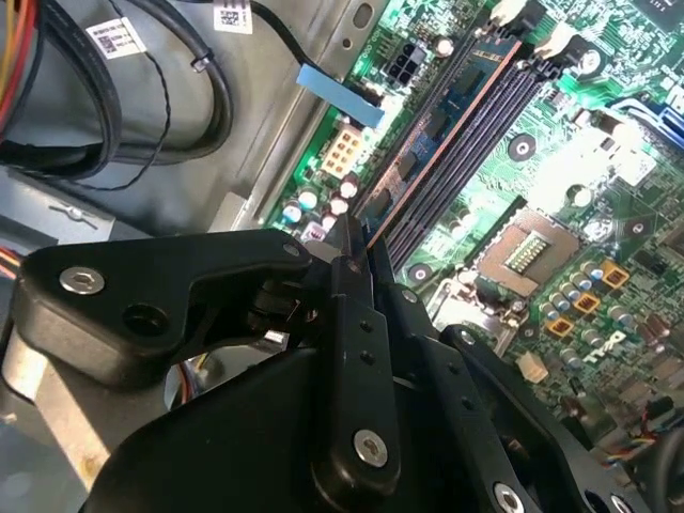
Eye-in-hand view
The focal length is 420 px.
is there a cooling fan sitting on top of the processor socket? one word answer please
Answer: no
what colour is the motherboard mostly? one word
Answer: green
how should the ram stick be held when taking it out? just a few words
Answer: by its edges, after releasing the clips
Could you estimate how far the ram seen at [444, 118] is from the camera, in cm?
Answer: ~15.8 centimetres.
